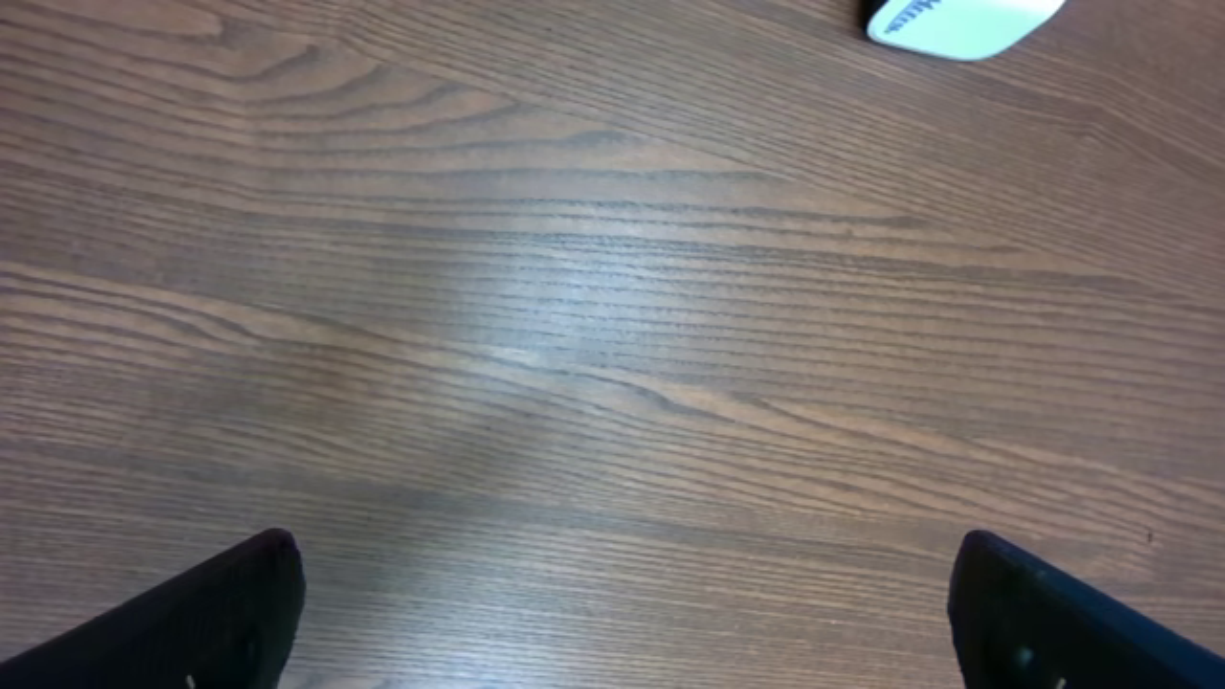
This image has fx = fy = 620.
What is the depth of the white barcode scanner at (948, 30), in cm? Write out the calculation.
True span ~ 8.3 cm
Endpoints: (868, 30), (1030, 30)
Span in pixels = 1030 - 868 = 162 px
Distance = focal length * true span / span in pixels = 620 * 8.3 / 162 = 31.8 cm
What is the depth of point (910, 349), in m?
0.361
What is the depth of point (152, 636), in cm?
6.3
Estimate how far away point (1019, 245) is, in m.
0.379
